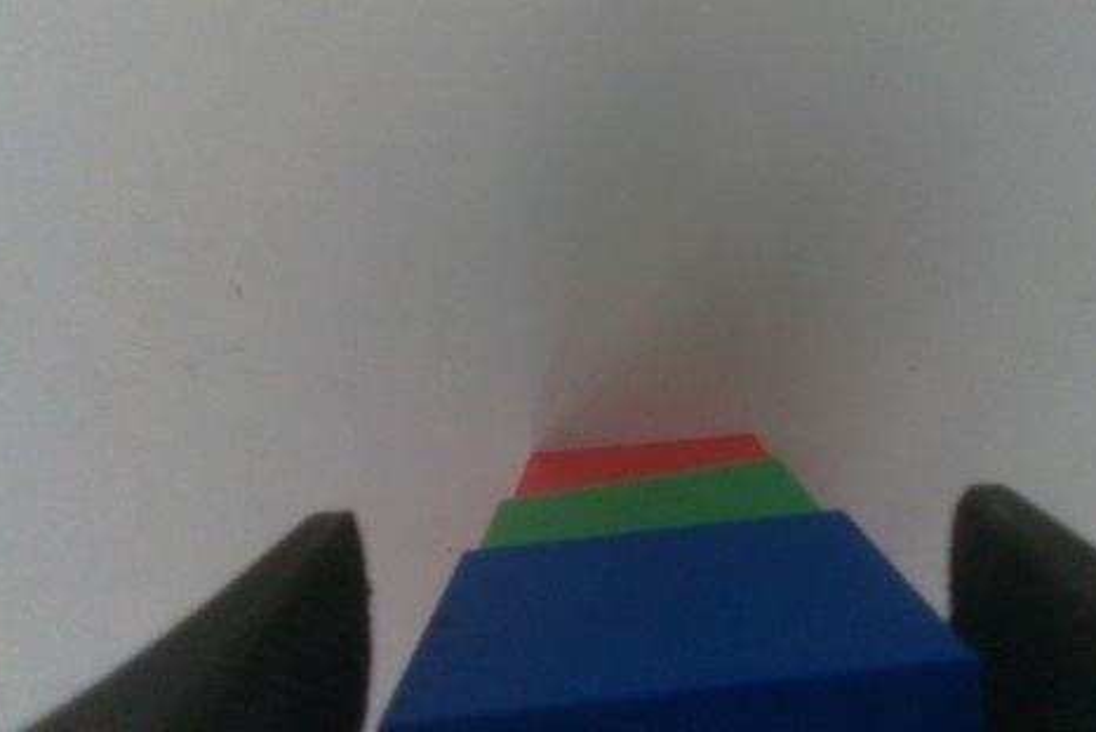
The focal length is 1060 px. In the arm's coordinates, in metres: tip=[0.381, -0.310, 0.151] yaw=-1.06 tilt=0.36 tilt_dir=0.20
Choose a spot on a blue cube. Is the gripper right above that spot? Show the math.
Blue cube: pixel (673, 634)
Going straight down, the gripper lands at: (674, 586)
Error right in the picture ≈ -0.001 m
Error up in the picture ≈ -0.004 m
Picture right, in the arm's axes = (cos(yaw), sin(yaw)) = (cos(-1.06), sin(-1.06)) = (0.489, -0.872)
Picture up, in the arm's axes = (-sin(yaw), cos(yaw)) = (0.872, 0.489)
Move = error right × picture right + error up × picture up = -0.001 × (0.489, -0.872) + (-0.004) × (0.872, 0.489) = (-0.004, -0.001) m
Goal = tip + move = (0.381, -0.310) + (-0.004, -0.001) = (0.377, -0.311) m
Distance to move = √((-0.004)² + (-0.001)²) = 0.004 m
Lined up (within 0.02 m)? 0.004 < 0.02, so yes
